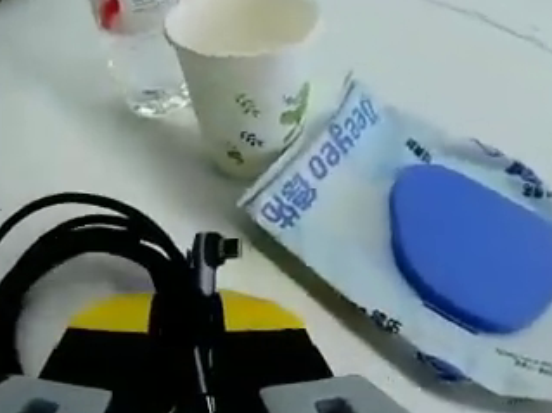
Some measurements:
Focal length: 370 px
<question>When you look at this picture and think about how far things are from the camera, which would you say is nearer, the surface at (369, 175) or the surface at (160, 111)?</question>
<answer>surface at (369, 175)</answer>
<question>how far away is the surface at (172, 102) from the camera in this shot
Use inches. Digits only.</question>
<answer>8.5</answer>
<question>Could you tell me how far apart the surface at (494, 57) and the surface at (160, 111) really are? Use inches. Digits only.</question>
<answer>11.3</answer>
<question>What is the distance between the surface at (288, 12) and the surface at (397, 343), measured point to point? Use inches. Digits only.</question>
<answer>5.8</answer>
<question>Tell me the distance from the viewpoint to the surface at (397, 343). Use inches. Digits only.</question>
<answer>5.5</answer>
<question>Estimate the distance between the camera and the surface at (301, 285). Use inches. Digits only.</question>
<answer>6.1</answer>
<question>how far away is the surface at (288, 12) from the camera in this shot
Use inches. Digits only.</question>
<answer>5.6</answer>
